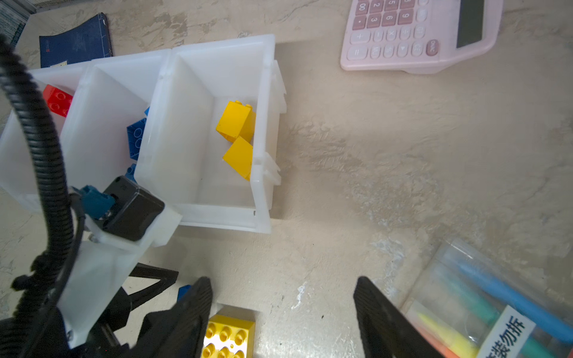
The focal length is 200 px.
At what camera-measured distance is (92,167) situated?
0.25 m

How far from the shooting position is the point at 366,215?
0.22 meters

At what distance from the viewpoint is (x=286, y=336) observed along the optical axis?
8.13 inches

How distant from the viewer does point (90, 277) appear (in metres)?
0.13

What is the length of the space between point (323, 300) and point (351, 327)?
33 mm

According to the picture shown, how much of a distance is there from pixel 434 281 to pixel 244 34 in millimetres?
380

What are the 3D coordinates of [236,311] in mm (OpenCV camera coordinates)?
(-52, 140, 223)

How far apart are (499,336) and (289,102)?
286mm

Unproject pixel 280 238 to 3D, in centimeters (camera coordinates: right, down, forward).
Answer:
(-0.3, 6.7, 23.1)

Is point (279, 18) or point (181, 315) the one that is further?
point (279, 18)

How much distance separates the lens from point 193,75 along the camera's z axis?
24.6 cm

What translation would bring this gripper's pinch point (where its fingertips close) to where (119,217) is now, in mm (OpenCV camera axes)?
(-112, -24, 44)

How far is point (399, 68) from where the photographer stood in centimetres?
23.2

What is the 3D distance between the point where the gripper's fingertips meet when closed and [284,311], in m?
0.14

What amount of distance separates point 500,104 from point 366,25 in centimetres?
16.8

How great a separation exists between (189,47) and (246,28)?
138mm

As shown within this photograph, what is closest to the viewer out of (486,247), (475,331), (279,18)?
(475,331)

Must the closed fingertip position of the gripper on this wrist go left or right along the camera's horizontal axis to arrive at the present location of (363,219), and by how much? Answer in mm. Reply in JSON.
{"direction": "right", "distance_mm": 86}

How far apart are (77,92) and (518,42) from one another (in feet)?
1.70

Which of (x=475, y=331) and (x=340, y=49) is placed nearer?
(x=475, y=331)

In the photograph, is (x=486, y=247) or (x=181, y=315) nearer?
(x=181, y=315)

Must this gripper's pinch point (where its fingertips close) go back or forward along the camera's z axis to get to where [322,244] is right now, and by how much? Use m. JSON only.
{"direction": "forward", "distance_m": 0.125}

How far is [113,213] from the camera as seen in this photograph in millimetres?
140

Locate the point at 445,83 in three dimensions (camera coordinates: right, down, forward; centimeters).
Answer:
(18.4, -9.8, 22.9)

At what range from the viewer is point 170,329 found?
65mm

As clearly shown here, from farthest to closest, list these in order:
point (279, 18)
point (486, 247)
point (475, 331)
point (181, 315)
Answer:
point (279, 18) → point (486, 247) → point (475, 331) → point (181, 315)

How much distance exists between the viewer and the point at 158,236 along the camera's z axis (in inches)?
6.30
